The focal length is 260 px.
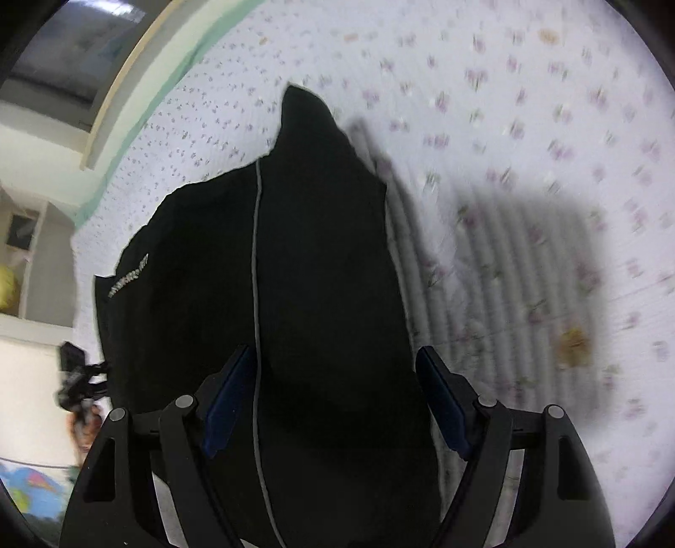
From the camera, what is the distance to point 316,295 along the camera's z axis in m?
0.130

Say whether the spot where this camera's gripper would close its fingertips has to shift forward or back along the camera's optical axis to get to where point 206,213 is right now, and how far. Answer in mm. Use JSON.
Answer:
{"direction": "forward", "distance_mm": 46}

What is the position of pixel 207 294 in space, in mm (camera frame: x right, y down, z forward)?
(-83, 9, 153)

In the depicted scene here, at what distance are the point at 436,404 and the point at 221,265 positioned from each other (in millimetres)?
148

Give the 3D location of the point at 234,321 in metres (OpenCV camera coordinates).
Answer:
(-0.060, 0.025, 0.145)

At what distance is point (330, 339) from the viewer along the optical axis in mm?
123

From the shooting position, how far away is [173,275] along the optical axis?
0.160m

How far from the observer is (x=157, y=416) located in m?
0.064

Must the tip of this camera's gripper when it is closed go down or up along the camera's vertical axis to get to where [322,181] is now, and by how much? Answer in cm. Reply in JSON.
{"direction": "up", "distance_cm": 9.6}

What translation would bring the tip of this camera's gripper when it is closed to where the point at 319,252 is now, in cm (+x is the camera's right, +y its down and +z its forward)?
(-1.0, -5.1, 0.8)

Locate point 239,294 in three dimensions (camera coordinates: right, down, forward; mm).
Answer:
(-59, 9, 151)

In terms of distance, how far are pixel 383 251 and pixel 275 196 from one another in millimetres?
77

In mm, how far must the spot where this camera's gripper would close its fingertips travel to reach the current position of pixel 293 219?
78

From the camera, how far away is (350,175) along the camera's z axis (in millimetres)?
152

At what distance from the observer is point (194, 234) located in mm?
169

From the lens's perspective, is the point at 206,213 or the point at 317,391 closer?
the point at 317,391

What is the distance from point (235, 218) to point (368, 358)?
129 millimetres

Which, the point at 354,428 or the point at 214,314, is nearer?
the point at 354,428

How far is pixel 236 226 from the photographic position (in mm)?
168

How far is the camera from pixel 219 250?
16.4 centimetres

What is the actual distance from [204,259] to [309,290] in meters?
0.086

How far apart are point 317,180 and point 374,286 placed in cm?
7.3

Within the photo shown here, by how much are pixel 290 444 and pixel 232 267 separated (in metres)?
0.112

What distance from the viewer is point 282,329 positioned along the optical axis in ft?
0.420
